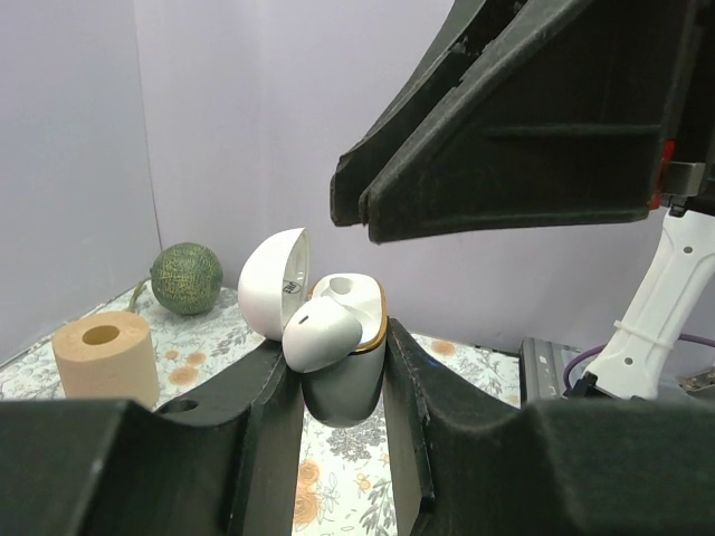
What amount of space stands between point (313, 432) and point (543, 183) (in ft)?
1.658

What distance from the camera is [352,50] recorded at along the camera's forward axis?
2.133ft

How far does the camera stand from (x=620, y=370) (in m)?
0.431

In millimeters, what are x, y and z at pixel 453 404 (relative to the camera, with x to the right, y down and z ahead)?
(18, 23, 75)

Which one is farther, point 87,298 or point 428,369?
point 87,298

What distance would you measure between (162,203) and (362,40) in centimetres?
50.4

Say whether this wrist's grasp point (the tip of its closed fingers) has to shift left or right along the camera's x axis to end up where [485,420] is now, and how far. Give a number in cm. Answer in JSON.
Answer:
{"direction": "right", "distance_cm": 2.2}

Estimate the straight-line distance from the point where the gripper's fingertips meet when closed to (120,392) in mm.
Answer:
476

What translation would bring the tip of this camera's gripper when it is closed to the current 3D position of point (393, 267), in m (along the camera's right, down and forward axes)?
(0.081, -0.026, 0.632)

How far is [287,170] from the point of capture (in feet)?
2.508

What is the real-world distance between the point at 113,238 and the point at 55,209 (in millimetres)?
132

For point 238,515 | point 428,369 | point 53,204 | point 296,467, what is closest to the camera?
point 238,515

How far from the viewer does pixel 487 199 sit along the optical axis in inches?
4.25

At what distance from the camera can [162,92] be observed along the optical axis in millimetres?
773

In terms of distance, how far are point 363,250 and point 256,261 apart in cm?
67.8

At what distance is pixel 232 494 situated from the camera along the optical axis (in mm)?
60

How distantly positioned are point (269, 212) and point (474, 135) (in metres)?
0.734

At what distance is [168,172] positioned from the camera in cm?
84.3

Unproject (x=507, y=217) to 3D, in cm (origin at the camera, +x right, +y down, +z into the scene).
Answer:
(4.0, -1.4, 11.1)

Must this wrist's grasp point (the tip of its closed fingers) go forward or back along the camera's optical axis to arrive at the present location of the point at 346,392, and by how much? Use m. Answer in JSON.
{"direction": "back", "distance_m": 0.035}

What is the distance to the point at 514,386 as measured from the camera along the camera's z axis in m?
0.661

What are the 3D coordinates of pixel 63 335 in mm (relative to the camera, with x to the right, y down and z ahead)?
(-341, 76, 518)

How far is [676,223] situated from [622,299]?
0.309m

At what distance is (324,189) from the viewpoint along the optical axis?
75.8 cm

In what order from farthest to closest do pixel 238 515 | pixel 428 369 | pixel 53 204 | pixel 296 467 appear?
pixel 53 204
pixel 296 467
pixel 428 369
pixel 238 515

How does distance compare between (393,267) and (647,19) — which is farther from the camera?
(393,267)

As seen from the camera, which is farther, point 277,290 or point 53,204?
point 53,204
